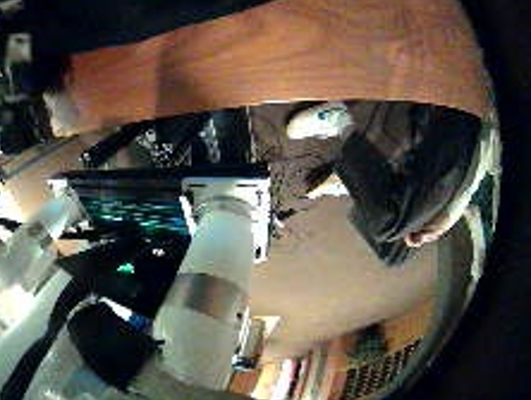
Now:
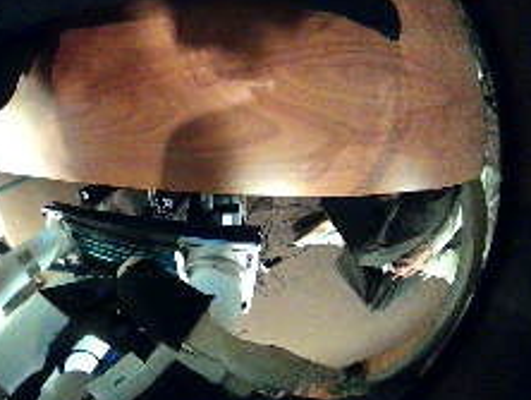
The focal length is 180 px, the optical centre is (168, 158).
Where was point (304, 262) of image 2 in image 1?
[318, 214]
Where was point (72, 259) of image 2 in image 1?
[84, 226]
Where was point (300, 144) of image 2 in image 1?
[294, 39]
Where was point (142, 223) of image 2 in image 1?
[145, 173]
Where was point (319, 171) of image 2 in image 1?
[321, 68]
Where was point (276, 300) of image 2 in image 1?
[291, 256]
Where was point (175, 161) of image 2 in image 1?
[162, 81]
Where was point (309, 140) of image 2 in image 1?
[303, 33]
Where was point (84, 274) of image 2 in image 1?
[98, 239]
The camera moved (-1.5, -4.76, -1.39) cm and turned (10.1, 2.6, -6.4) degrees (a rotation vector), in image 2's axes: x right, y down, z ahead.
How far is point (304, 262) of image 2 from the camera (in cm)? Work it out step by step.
Match in image 1: (318, 214)
Lens distortion: too large to triangulate
Depth ≈ 89.4 cm
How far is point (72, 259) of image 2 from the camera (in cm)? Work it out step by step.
Match in image 1: (84, 226)
Lens distortion: too large to triangulate
Depth ≈ 49.2 cm
